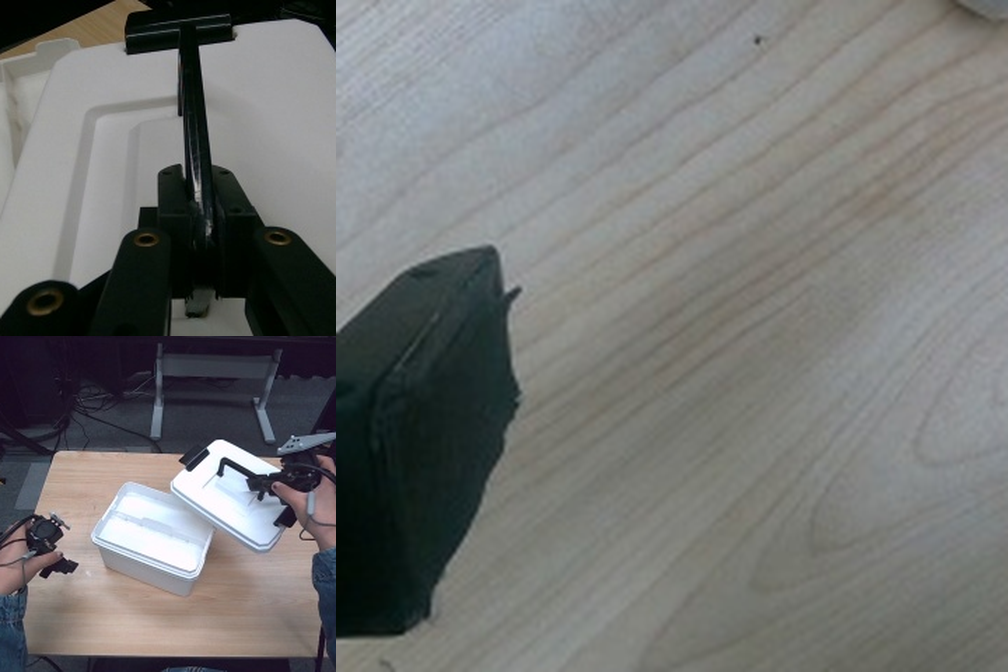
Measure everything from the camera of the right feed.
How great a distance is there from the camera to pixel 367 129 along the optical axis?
17.3 centimetres

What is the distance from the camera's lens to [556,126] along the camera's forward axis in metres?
0.172

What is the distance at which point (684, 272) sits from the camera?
0.174 metres

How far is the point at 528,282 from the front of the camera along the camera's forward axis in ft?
0.574

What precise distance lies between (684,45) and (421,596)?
12.9cm

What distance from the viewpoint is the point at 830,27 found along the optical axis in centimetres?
17.0

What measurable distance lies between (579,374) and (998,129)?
0.354 feet

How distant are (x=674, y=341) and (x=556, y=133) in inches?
2.03

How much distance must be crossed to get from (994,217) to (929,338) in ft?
0.101

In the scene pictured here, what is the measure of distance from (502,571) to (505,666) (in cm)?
2.1

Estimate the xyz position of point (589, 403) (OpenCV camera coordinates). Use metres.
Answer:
(-0.018, 0.015, 0.176)

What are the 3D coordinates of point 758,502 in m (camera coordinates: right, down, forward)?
(0.020, 0.037, 0.177)

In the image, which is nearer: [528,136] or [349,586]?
[349,586]

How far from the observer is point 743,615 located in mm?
178

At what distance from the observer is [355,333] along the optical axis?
0.285ft

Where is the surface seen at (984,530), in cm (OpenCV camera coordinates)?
(7.1, 4.4, 17.6)

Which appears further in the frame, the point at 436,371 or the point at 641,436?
the point at 641,436

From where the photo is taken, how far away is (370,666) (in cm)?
18.1

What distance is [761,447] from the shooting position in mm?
176

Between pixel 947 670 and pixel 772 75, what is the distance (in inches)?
5.50

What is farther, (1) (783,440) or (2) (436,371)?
(1) (783,440)
